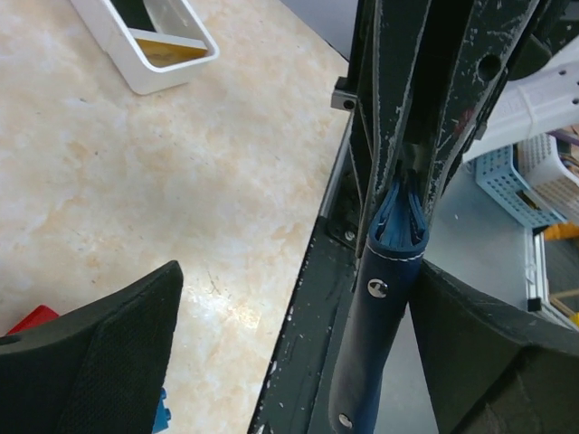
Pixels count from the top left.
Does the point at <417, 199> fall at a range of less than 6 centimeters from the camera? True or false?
false
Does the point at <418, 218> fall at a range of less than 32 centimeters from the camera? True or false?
true
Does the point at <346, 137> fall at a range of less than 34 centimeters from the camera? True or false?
false
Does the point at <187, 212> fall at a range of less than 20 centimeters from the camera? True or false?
false
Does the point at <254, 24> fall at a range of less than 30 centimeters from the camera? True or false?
false
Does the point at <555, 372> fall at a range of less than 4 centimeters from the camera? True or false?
false
